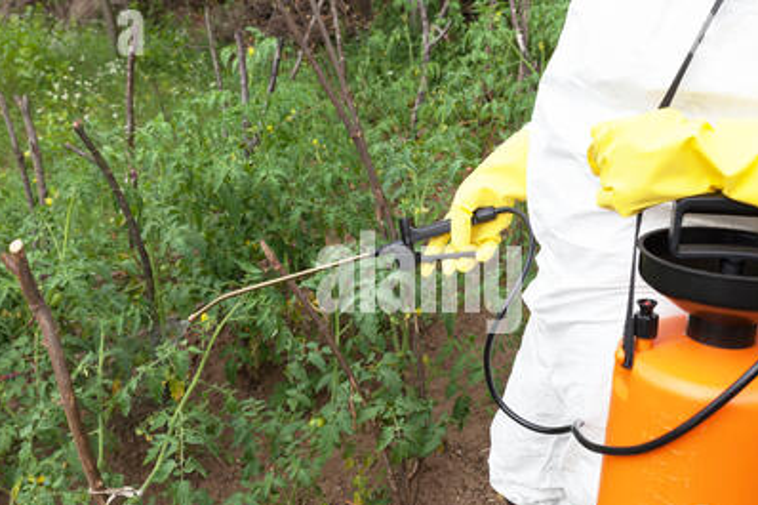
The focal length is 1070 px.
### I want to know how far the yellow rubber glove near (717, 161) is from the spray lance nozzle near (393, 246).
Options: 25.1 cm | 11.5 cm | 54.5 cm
54.5 cm

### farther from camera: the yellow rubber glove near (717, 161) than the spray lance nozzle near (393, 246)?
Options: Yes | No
No

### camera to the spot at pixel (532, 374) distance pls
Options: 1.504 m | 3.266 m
1.504 m

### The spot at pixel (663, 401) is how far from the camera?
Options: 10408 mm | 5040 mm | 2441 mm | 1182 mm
1182 mm

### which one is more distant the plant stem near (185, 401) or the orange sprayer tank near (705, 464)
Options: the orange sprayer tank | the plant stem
the plant stem

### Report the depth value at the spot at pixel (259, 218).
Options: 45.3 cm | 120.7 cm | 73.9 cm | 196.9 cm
196.9 cm

